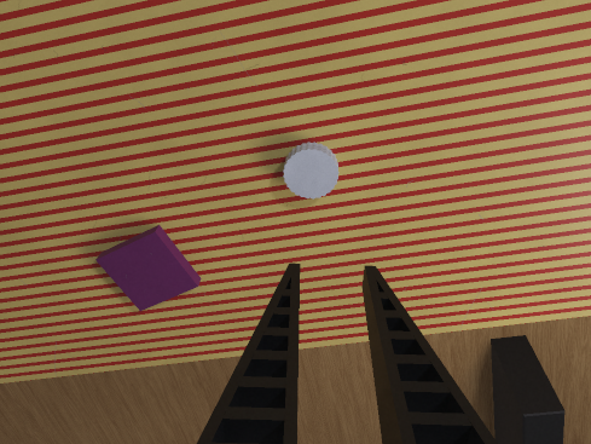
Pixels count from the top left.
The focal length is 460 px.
| end-effector offset to point x=405, y=281 | right: 6 cm, then down: 11 cm, then forward: 12 cm |
| remaining end effector advance to the tile | 12 cm |
| Euclidean distance to point x=184, y=45 from fingertips | 17 cm |
| claw tip to the cap distance | 12 cm |
| point x=433, y=235 offset from the jaw tips along pointing direction | 12 cm |
